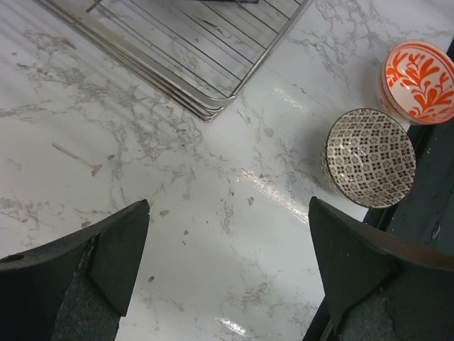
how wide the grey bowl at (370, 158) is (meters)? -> 0.11 m
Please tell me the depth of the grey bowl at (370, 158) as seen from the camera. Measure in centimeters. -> 36 cm
